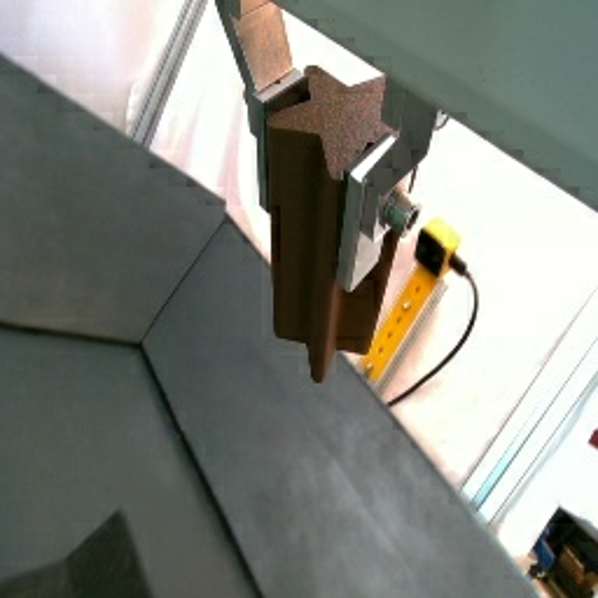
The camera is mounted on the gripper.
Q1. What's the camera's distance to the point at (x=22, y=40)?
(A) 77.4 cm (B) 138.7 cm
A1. (A) 77.4 cm

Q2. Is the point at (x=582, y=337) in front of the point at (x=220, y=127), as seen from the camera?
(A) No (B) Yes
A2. (B) Yes

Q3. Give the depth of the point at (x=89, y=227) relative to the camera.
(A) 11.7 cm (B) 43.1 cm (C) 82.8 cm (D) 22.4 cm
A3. (B) 43.1 cm

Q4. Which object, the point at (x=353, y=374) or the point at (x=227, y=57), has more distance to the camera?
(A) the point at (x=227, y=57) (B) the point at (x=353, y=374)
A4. (A) the point at (x=227, y=57)

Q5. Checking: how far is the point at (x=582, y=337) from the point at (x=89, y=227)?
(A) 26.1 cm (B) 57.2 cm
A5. (B) 57.2 cm

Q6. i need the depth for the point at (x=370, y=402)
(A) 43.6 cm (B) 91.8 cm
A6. (A) 43.6 cm

